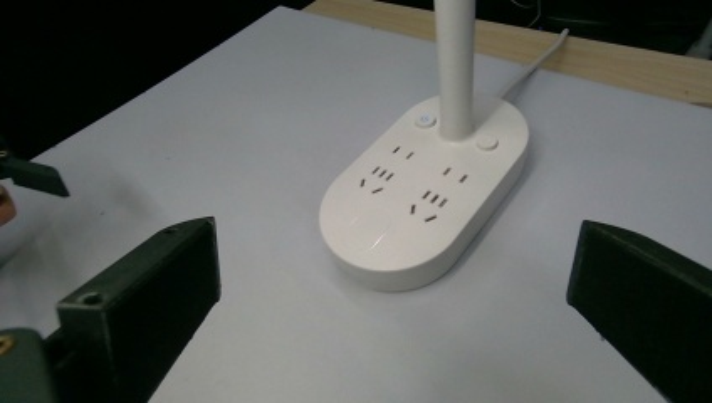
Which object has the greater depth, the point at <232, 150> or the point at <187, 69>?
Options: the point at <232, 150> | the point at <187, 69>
the point at <187, 69>
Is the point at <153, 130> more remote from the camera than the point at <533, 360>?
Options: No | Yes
Yes
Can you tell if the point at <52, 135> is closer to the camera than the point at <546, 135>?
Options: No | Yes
No
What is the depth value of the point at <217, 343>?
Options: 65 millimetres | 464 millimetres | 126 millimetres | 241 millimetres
241 millimetres
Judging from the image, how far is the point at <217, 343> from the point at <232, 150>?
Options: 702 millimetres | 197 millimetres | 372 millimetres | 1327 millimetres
197 millimetres
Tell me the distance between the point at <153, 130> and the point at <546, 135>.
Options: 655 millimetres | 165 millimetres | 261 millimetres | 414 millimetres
414 millimetres
